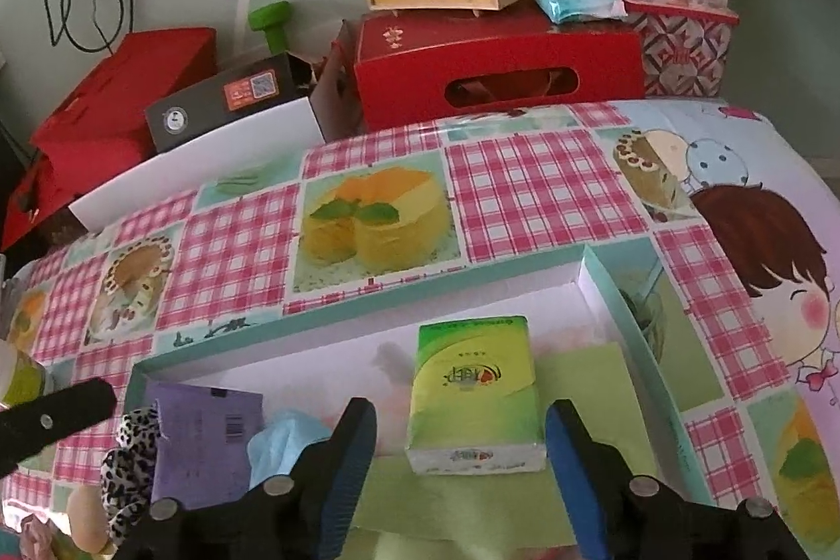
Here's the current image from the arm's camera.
the green tissue pack near 476,412 width, estimated ... 0.05 m.
the green tissue pack near 476,412 z-depth ... 0.14 m.
d(the light blue cloth near 273,451, the green cloth near 432,559) ... 0.08 m.
the light blue cloth near 273,451 camera depth ... 0.15 m.
